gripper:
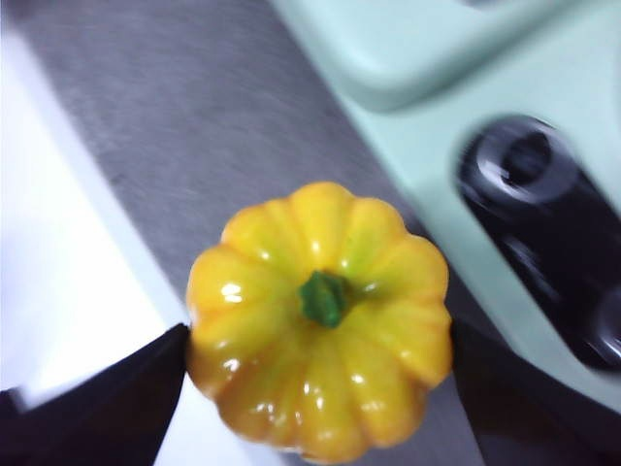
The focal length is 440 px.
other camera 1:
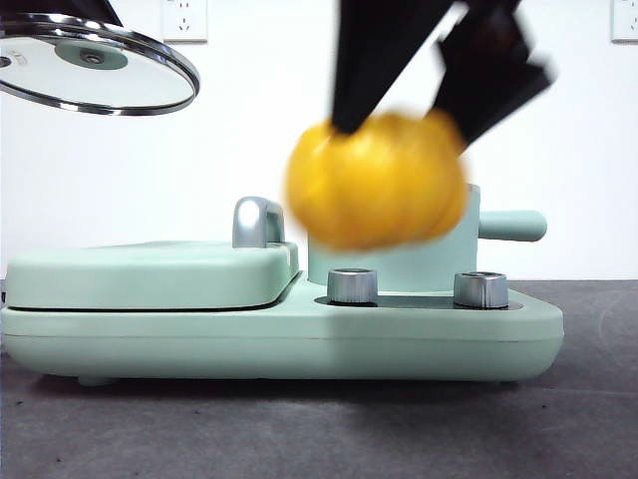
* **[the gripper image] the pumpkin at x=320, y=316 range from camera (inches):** 4.0
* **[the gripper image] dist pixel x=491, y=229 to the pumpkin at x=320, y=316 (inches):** 4.8
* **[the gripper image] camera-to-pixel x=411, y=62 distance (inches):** 6.9
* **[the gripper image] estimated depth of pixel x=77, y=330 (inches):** 11.0
